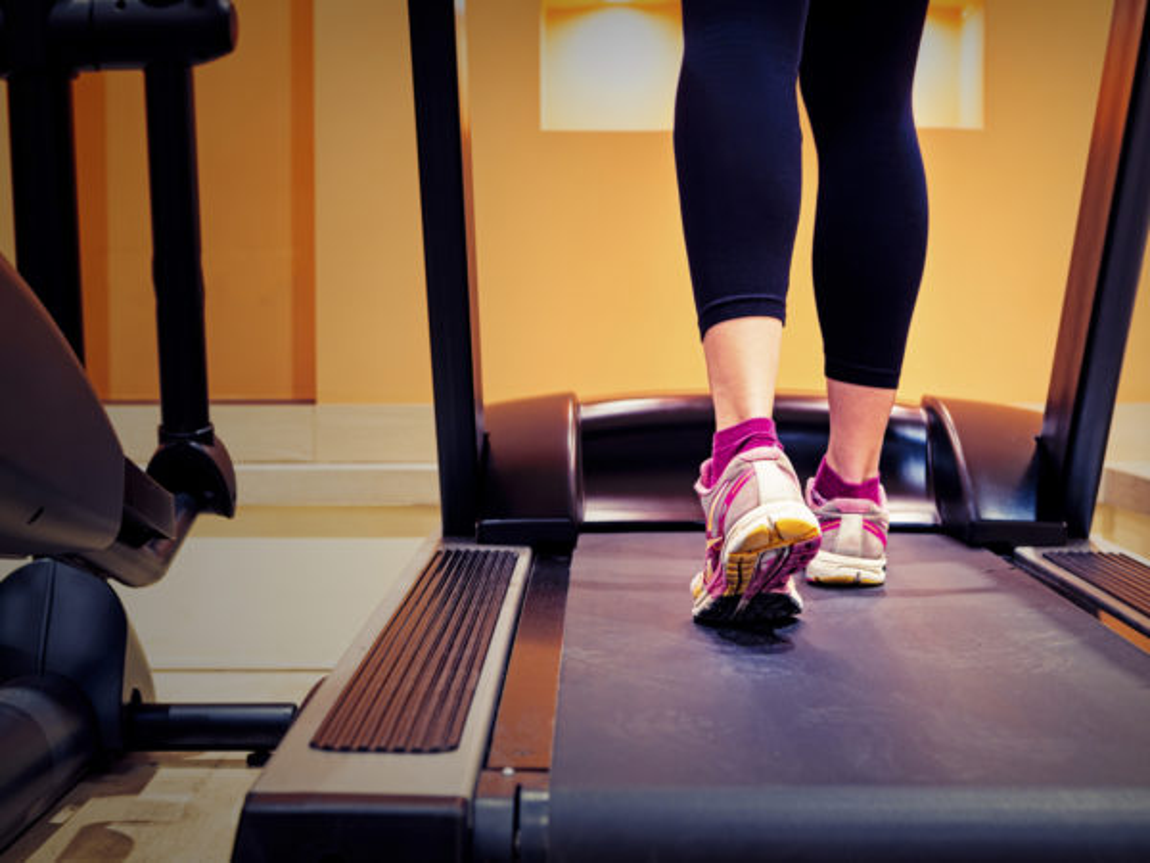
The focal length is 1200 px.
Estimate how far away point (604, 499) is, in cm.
178.7
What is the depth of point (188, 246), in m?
1.462
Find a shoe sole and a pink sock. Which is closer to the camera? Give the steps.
Shoe sole: pixel (761, 566), depth ≈ 108.2 cm
Pink sock: pixel (842, 486), depth ≈ 135.1 cm
Comparison: 108.2 < 135.1
Answer: shoe sole
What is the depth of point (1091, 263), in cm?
172.7
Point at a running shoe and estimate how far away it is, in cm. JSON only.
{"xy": [752, 539], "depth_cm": 104.4}
